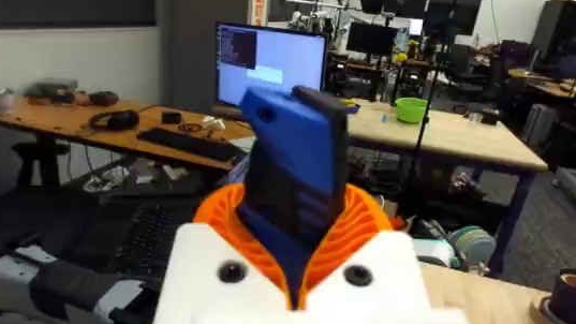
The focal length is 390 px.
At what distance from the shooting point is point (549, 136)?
4528 mm

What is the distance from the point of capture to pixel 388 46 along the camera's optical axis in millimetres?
4941

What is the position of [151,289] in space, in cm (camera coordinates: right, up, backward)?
(-15.3, -14.3, -43.6)

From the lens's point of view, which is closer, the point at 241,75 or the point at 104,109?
the point at 241,75

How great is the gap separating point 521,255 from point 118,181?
111.46 inches

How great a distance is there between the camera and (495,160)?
2091 mm

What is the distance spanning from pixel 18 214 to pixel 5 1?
112.7cm

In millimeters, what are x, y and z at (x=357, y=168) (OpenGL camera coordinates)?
(511, -51, -2893)

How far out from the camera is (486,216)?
2142 millimetres

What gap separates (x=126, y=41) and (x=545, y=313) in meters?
2.87

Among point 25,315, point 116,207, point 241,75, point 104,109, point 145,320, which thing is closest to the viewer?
point 145,320

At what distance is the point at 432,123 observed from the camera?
8.482 ft

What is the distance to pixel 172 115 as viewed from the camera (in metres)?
1.90

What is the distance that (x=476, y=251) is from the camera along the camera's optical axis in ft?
3.59

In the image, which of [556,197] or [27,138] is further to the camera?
[556,197]

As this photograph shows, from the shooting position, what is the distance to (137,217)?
932 mm

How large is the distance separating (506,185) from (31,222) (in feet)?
12.25
